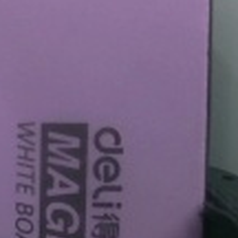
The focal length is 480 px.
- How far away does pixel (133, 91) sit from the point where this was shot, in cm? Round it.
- 8 cm
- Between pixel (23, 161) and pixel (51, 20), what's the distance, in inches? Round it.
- 1 in
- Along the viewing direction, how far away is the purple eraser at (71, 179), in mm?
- 77 mm
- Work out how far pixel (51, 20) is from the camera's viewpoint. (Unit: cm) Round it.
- 8 cm
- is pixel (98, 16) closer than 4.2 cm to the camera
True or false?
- false
